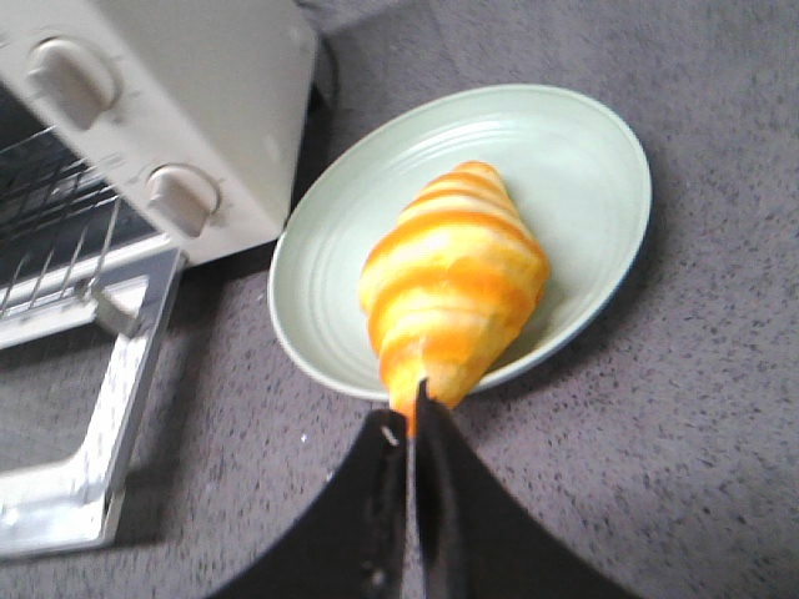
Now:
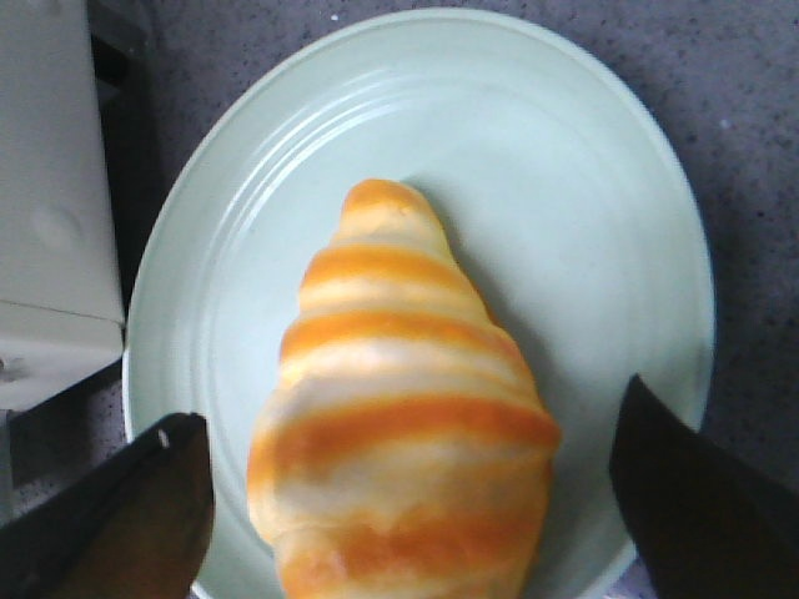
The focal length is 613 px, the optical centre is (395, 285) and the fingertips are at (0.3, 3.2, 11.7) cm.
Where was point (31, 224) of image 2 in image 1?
[265, 140]
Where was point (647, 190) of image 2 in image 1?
[629, 187]
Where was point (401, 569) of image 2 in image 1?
[449, 286]
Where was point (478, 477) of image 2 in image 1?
[502, 255]
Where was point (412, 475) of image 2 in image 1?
[468, 241]
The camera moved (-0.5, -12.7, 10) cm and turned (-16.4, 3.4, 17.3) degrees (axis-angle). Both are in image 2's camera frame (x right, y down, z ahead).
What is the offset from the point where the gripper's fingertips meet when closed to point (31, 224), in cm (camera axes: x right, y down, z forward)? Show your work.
Same point in image 1: (265, 140)
Lens distortion: small
Without the rotation = (265, 140) rotated by (16.4, -3.4, -17.3) degrees = (139, -6)
Disparity in y = -6 - 224 = -230 px
Pixels from centre = -6 - 285 = -291 px
Depth = (focal length * move down - pixels from centre * move ahead) / disparity = (613 * (-12.7) - (-291) * 10) / (-230) = (-7785.1 - (-2910)) / (-230) = -4875.1 / (-230) = 21.2 cm
Right of the camera: about -12.4 cm
Down from the camera: about -2.1 cm
From the fingertips = (right, down, depth) - fingertips = (-12.4, -2.1, 21.2) - (0.3, 3.2, 11.7) = (-12.7, -5.3, 9.5) cm
If I closed now, would that point be between the fingertips? no
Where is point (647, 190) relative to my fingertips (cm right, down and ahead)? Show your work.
Same point in image 1: (629, 187)
Lens distortion: small
Without the rotation = (629, 187) rotated by (16.4, -3.4, -17.3) degrees = (541, -69)
Disparity in y = -69 - 190 = -259 px
Pixels from centre = -69 - 285 = -354 px
Depth = (focal length * move down - pixels from centre * move ahead) / disparity = (613 * (-12.7) - (-354) * 10) / (-259) = (-7785.1 - (-3540)) / (-259) = -4245.1 / (-259) = 16.4 cm
Right of the camera = (x - centre x) * depth / focal length = (647 - 395) * 16.4 / 613 = 6.7 cm
Down from the camera = (y - centre y) * depth / focal length = (190 - 285) * 16.4 / 613 = -2.5 cm
From the fingertips = (right, down, depth) - fingertips = (6.7, -2.5, 16.4) - (0.3, 3.2, 11.7) = (6.4, -5.7, 4.7) cm
If I closed now, would that point be between the fingertips? no
